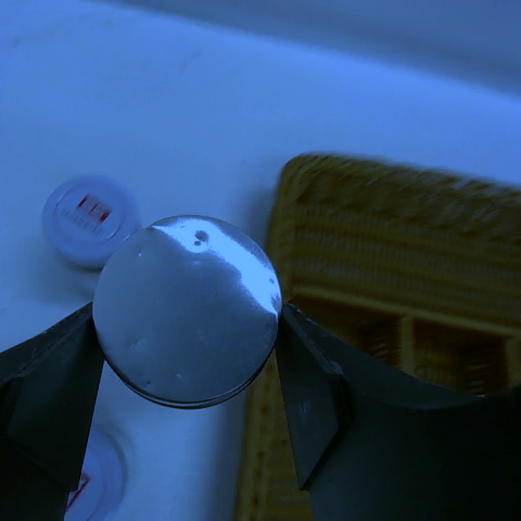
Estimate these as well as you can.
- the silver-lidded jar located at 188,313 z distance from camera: 13.0 centimetres
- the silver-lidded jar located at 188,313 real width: 5.8 centimetres
